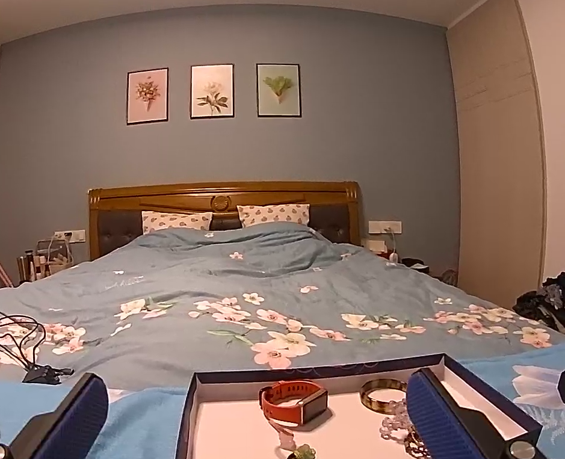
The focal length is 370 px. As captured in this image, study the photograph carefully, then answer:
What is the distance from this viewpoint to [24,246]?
2271 mm

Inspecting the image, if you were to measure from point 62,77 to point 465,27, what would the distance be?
3.01 m

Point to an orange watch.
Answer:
(295, 401)

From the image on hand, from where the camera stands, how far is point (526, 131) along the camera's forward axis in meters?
1.83

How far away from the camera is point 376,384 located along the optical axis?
38.6 cm

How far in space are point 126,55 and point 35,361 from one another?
235.3 cm

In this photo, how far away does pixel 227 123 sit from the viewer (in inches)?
94.40

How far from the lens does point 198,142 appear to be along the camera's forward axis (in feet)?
7.82

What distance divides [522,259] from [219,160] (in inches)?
79.87

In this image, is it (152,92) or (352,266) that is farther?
(152,92)

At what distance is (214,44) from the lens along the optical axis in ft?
7.74

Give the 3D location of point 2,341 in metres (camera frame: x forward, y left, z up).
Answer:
(0.669, 0.667, -0.252)

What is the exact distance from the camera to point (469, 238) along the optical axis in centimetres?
250.4

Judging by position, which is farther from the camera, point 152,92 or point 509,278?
point 152,92

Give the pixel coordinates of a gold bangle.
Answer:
(381, 394)

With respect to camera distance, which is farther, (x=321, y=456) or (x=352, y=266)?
(x=352, y=266)

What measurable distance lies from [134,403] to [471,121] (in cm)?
275.1

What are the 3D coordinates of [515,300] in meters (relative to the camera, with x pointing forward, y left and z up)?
(1.964, -1.470, -0.400)

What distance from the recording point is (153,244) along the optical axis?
77.63 inches
